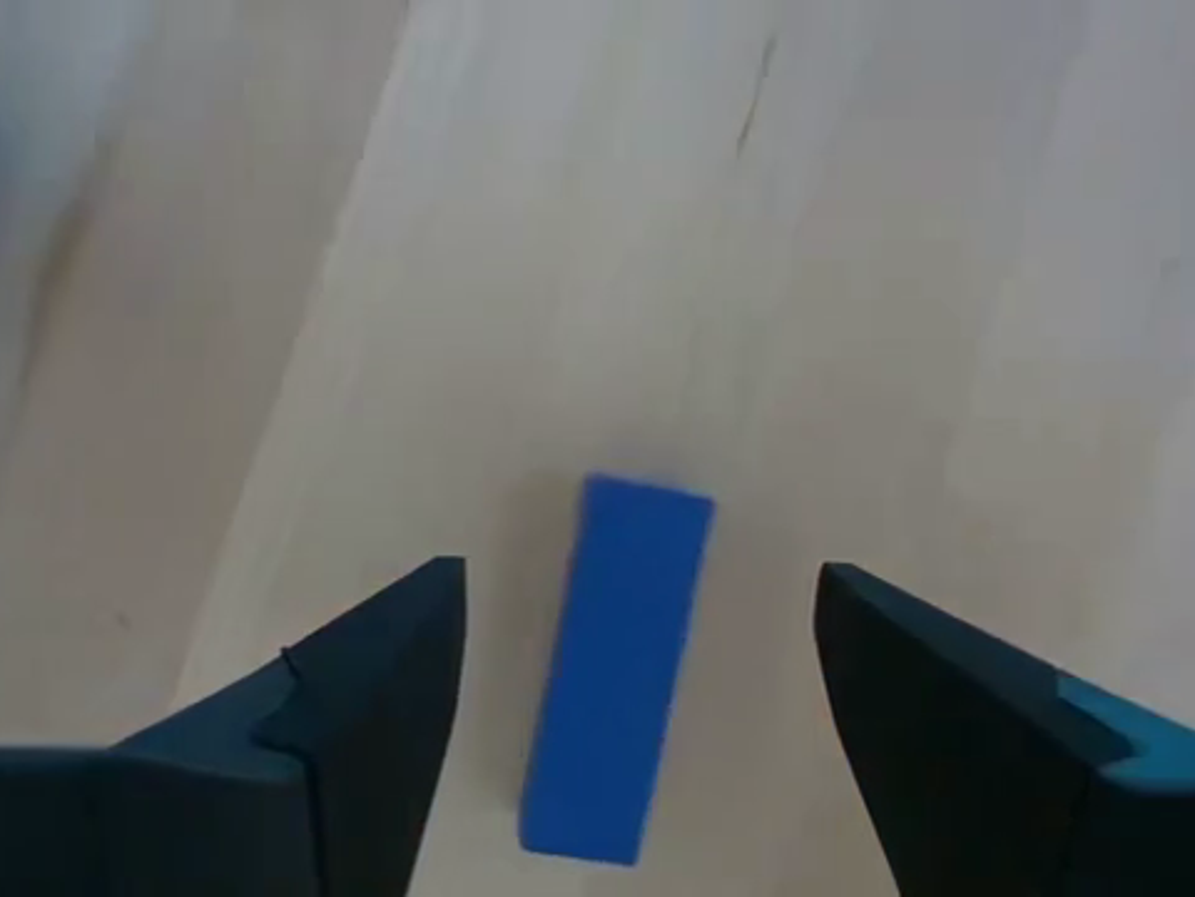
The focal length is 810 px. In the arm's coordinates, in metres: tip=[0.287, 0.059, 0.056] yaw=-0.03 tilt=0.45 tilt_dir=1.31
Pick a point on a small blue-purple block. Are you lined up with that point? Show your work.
Small blue-purple block: pixel (621, 669)
Where the gripper would land: (588, 574)
Offset right in the picture: about 0.007 m
Offset up in the picture: about -0.020 m
Picture right, in the arm's axes = (cos(yaw), sin(yaw)) = (cos(-0.03), sin(-0.03)) = (1.000, -0.030)
Picture up, in the arm's axes = (-sin(yaw), cos(yaw)) = (0.030, 1.000)
Move = offset right * picture right + offset up * picture up = 0.007 * (1.000, -0.030) + (-0.020) * (0.030, 1.000) = (0.006, -0.020) m
Goal = tip + move = (0.287, 0.059) + (0.006, -0.020) = (0.293, 0.039) m
Distance to move = sqrt(0.006^2 + (-0.020)^2) = 0.021 m
Lined up (within 0.02 m)? 0.021 >= 0.02, so no
